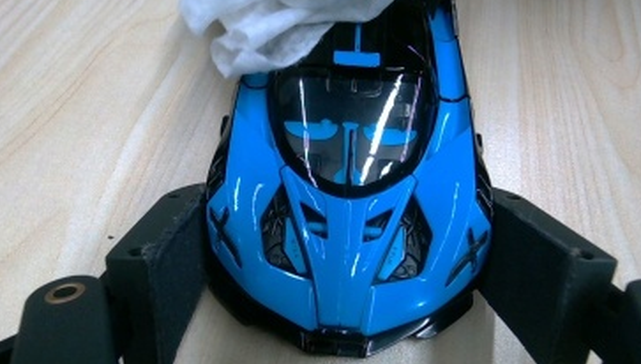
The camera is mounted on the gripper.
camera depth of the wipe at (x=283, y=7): 7.9 centimeters
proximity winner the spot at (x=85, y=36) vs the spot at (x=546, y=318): The spot at (x=546, y=318)
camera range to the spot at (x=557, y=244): 6.5 centimeters
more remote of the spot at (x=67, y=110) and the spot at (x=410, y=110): The spot at (x=67, y=110)
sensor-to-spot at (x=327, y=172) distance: 8.2 centimeters
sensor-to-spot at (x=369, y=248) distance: 7.6 centimeters
